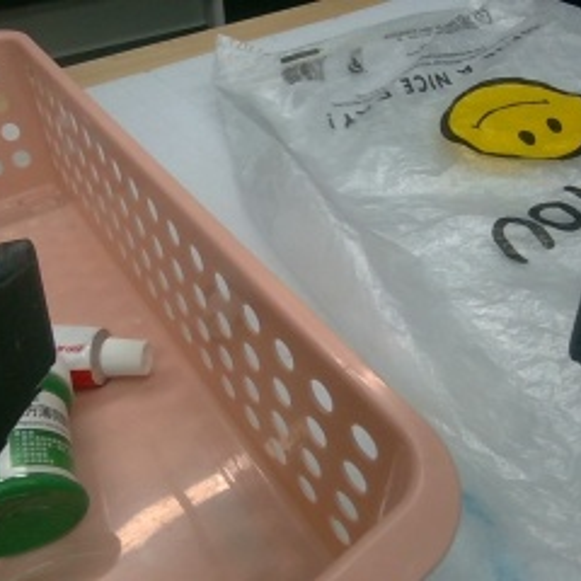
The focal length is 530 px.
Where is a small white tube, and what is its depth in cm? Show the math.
Location: (102, 357)
Edges: (102, 330), (102, 383)
Size in pixels = 383 - 330 = 53 px
True size ≈ 2.0 cm
Depth = focal length × true size / size in pixels = 530 × 2.0 / 53 = 20.0 cm
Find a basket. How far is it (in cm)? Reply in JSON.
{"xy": [269, 473], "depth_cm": 17.7}
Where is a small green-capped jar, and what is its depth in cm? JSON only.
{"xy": [27, 504], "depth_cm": 14.5}
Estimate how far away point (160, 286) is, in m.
0.204
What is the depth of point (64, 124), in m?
0.237
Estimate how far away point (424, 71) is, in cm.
40.5
